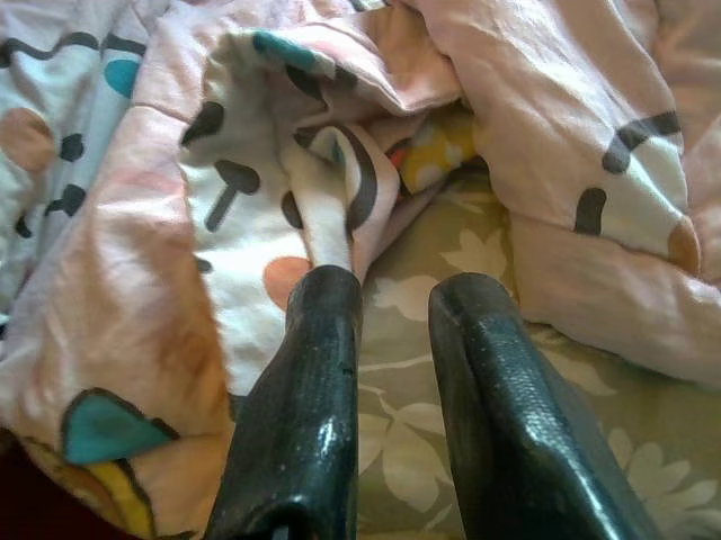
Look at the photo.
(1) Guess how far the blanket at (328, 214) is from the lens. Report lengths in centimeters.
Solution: 19.6 cm
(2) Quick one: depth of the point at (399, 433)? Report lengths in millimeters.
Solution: 210 mm
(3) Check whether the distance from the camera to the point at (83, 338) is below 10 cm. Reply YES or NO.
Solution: NO
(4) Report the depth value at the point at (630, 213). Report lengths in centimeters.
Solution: 17.7 cm
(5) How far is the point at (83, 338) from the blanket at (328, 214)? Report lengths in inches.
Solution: 4.7 in
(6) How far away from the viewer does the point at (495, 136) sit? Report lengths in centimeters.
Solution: 19.0 cm
